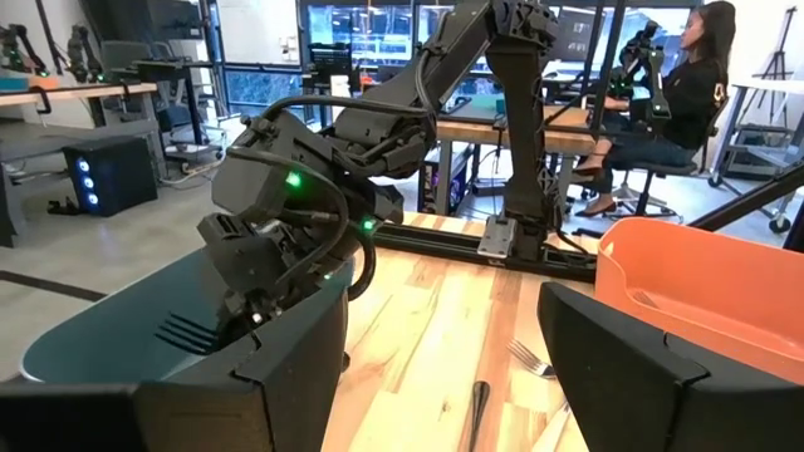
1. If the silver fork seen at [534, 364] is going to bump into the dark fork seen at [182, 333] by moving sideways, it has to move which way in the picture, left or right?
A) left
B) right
A) left
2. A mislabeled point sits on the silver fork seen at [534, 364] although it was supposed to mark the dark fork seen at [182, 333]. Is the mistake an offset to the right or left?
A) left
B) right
B) right
